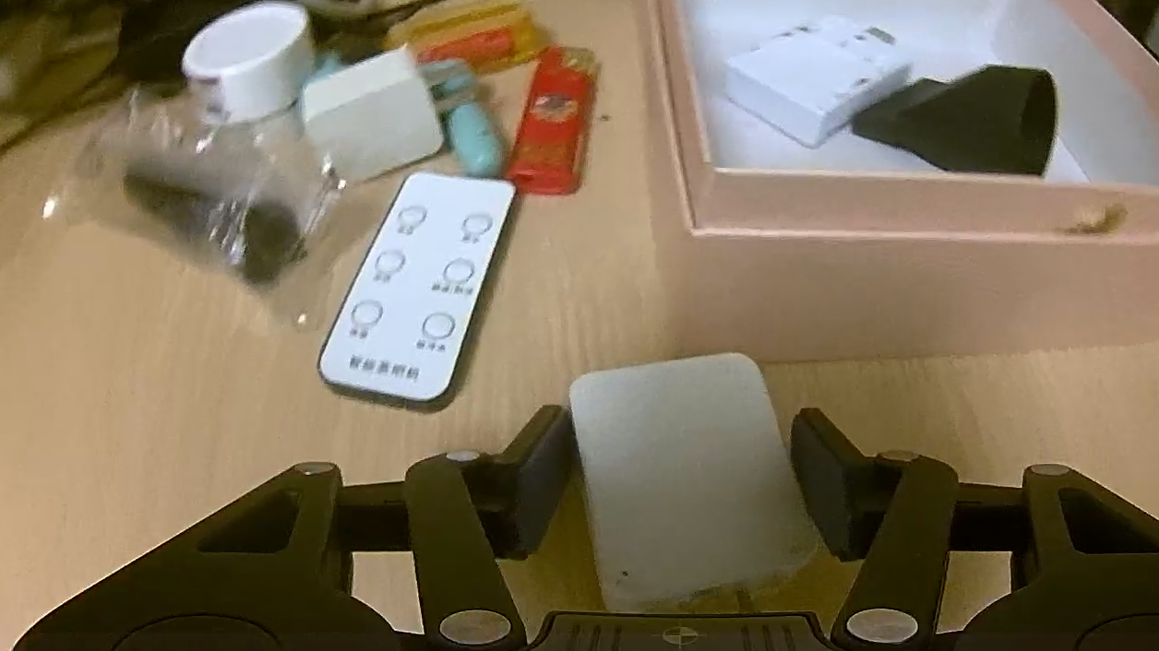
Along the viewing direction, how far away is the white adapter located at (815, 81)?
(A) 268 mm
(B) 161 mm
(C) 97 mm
A

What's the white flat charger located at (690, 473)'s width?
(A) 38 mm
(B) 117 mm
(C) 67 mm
A

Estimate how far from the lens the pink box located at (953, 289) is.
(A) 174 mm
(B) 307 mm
A

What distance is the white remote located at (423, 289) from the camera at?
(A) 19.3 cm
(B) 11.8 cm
A

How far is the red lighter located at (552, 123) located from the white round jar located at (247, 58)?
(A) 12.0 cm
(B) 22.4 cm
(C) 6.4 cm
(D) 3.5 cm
A

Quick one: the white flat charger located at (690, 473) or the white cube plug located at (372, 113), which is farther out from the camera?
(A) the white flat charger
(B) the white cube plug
B

